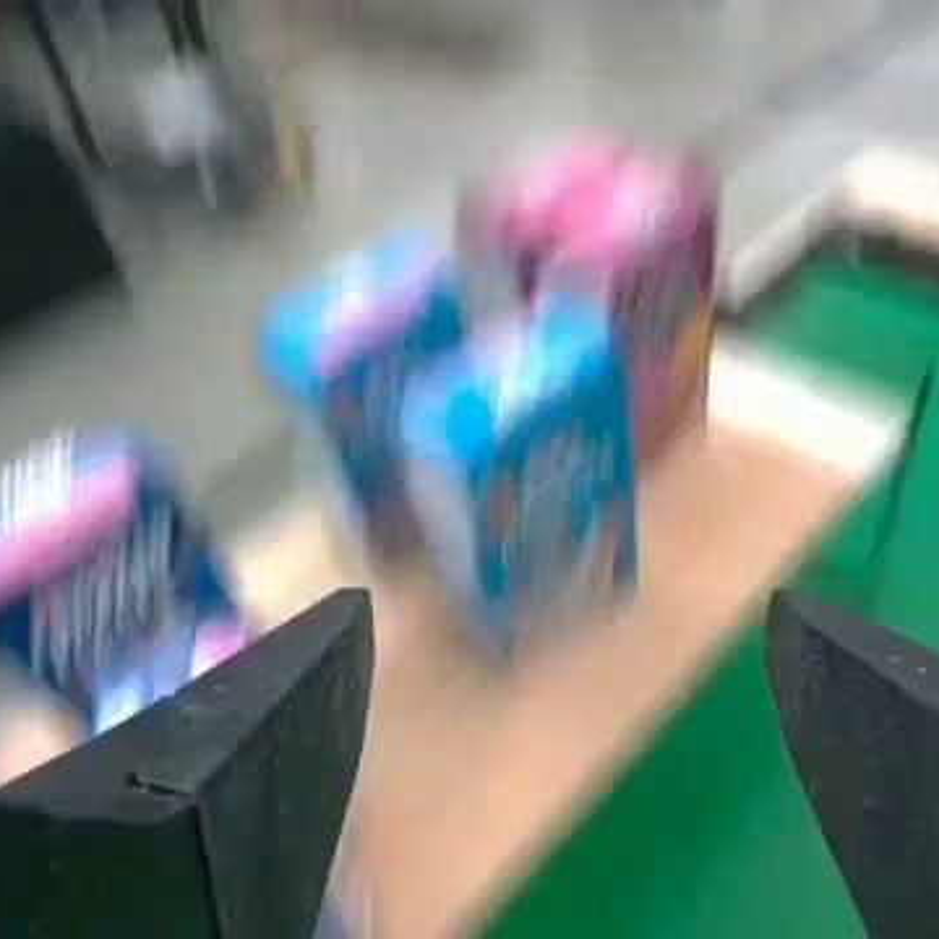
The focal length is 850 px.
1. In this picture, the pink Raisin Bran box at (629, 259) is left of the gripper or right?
For the pink Raisin Bran box at (629, 259), it's right.
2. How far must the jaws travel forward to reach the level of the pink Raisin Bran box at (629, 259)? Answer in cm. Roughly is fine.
Roughly 23cm ahead of the tips.
